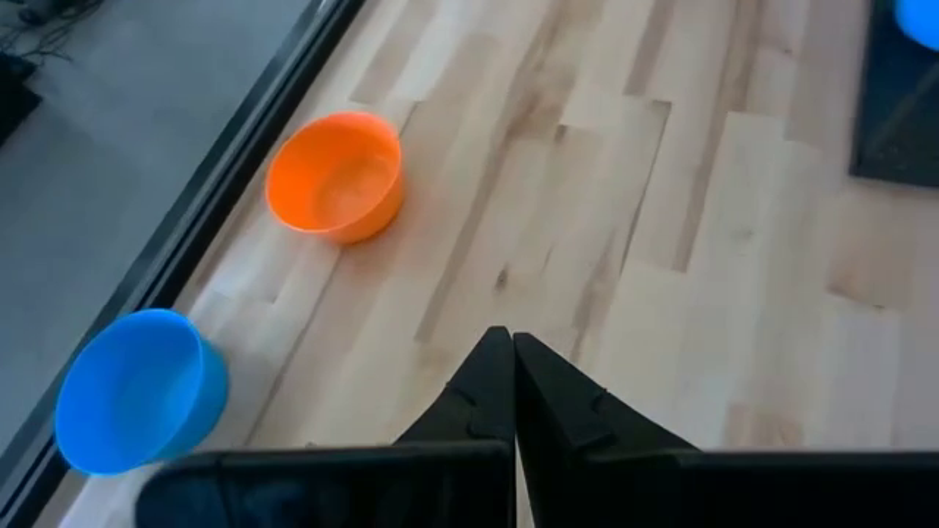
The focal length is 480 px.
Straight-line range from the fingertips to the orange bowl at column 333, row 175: 38.3 cm.
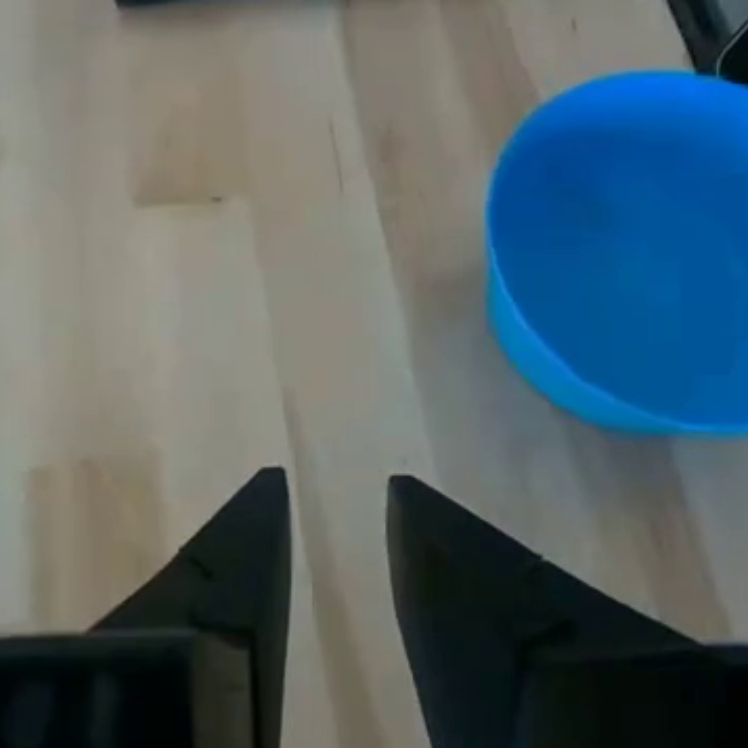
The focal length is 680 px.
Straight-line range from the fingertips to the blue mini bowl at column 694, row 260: 20.6 cm.
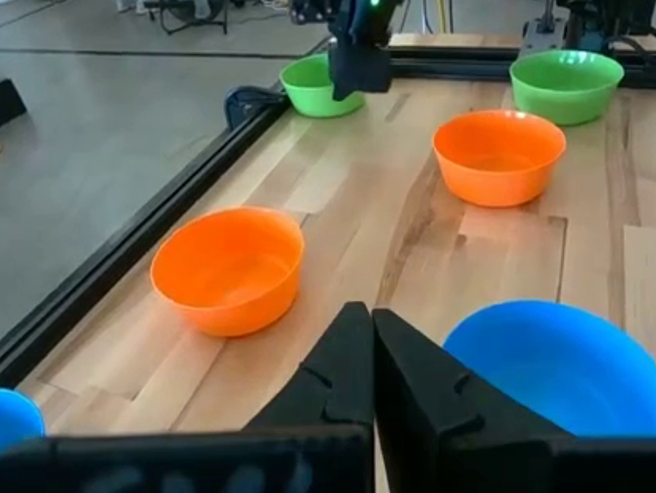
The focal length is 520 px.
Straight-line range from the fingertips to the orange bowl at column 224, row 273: 35.0 cm.
